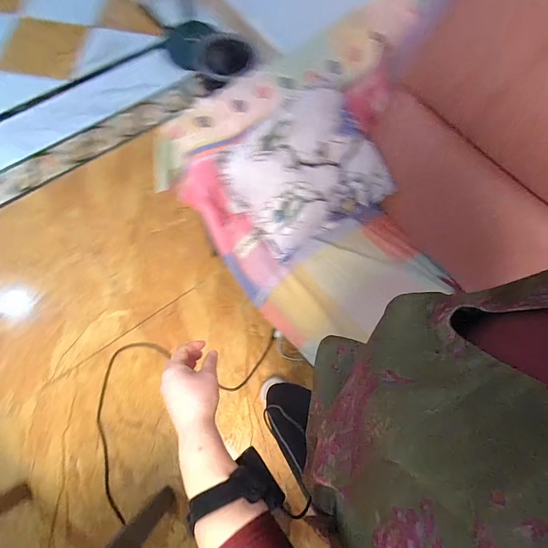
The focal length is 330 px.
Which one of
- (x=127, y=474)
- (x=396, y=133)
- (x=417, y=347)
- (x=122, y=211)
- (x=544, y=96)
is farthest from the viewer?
(x=122, y=211)

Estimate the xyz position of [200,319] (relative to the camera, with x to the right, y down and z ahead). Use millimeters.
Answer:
(-302, 188, 1347)

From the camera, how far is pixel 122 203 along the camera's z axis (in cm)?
152.6

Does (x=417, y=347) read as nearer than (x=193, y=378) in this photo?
Yes

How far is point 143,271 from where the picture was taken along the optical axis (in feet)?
4.78

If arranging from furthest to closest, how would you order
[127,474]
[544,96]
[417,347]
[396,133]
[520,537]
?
[127,474], [396,133], [544,96], [417,347], [520,537]

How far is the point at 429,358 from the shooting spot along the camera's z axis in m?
0.24

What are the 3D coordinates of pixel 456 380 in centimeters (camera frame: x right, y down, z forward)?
(11.7, 6.9, 21.0)

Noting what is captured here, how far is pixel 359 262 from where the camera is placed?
3.405ft

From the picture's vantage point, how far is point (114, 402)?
1.23m

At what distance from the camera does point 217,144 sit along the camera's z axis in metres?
0.89

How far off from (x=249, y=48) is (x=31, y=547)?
7.321 ft

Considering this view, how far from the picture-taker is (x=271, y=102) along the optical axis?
942 millimetres

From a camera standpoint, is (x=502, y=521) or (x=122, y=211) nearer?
(x=502, y=521)

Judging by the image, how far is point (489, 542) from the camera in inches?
4.92

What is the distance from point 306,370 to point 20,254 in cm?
130.2

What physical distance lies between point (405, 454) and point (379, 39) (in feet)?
3.81

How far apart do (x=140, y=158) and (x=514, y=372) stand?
156.9 cm

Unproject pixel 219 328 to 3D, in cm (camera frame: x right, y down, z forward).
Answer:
(-22.3, 22.7, 134.7)

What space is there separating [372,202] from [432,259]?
0.923 ft

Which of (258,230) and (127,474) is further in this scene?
(127,474)

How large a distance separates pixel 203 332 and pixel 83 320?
50.5 cm

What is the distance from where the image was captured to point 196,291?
140.3 cm
